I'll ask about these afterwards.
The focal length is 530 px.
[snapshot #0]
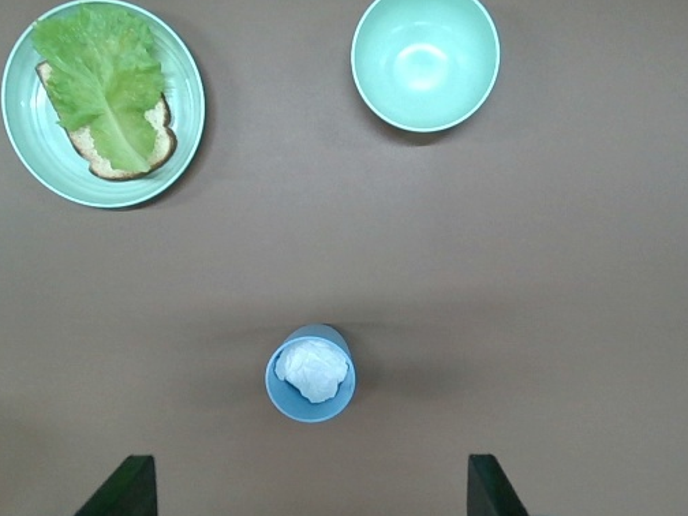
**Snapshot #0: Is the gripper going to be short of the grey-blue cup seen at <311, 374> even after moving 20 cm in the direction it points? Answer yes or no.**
yes

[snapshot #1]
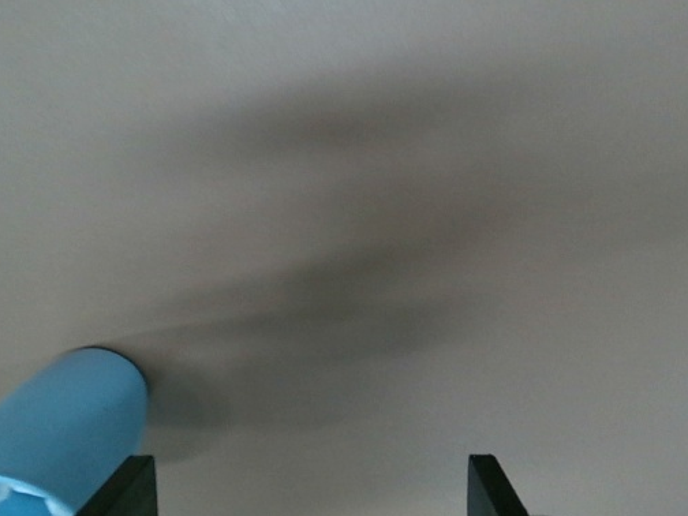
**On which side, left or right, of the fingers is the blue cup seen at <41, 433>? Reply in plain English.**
Should be left.

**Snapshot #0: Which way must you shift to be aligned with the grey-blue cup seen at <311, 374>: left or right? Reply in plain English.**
left

